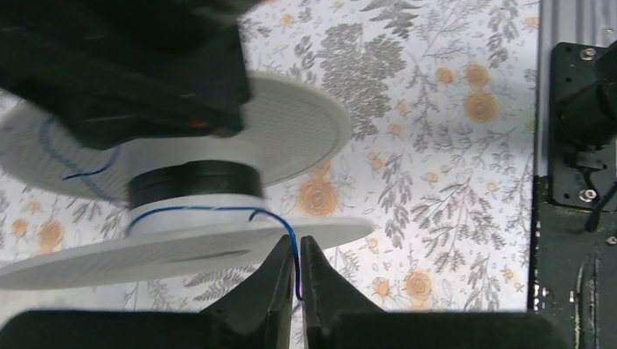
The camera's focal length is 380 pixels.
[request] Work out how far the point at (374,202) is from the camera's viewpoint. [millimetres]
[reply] 423 millimetres
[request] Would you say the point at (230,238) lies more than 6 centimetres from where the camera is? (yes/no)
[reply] Yes
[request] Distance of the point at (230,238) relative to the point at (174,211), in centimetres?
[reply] 4.7 centimetres
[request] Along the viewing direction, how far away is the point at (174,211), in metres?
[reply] 0.180 metres
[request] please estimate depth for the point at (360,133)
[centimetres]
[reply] 44.5 centimetres
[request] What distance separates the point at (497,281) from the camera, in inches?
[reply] 15.7 inches
